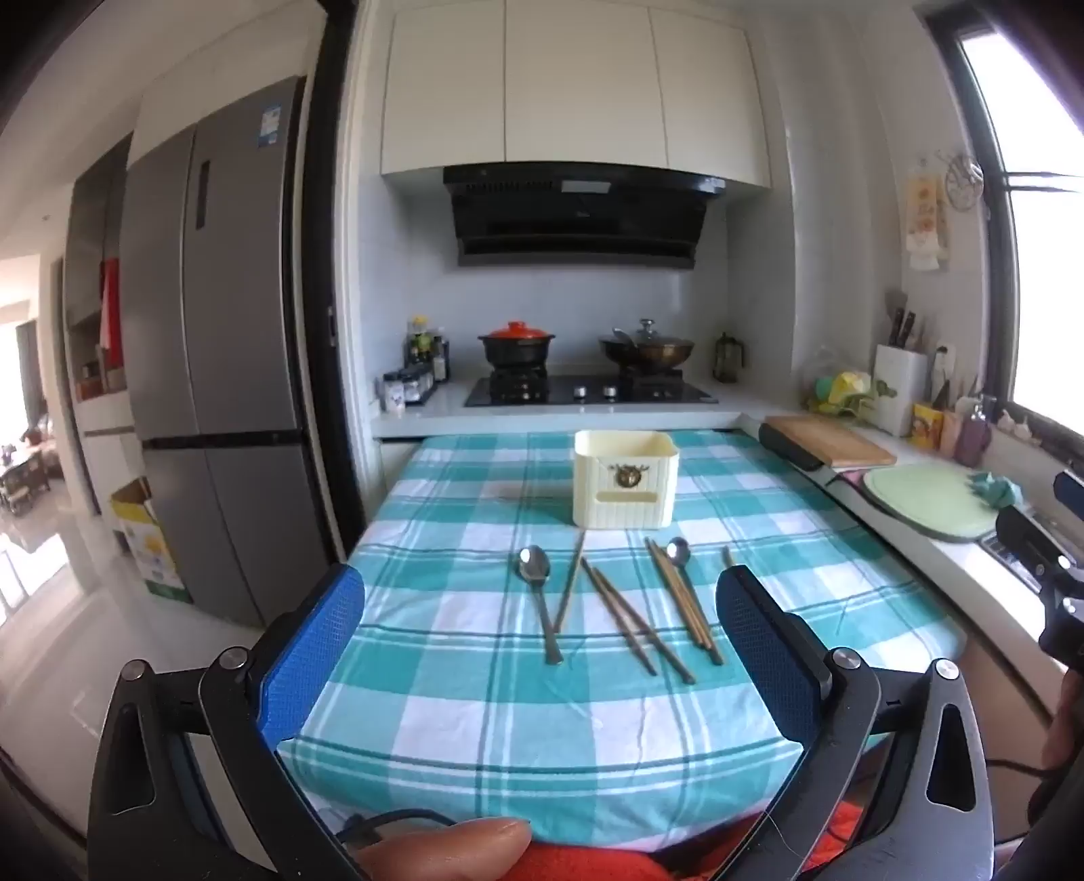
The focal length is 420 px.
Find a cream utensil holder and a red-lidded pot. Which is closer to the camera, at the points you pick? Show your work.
Cream utensil holder: at (622, 472), depth ≈ 61.8 cm
Red-lidded pot: at (513, 347), depth ≈ 125.7 cm
Depths: 61.8 < 125.7
Answer: cream utensil holder
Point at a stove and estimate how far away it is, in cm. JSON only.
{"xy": [506, 387], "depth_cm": 129.4}
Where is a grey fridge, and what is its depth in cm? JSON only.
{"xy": [209, 325], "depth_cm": 89.8}
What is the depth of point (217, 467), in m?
1.041
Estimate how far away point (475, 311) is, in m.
1.540
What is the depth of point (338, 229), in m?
0.832
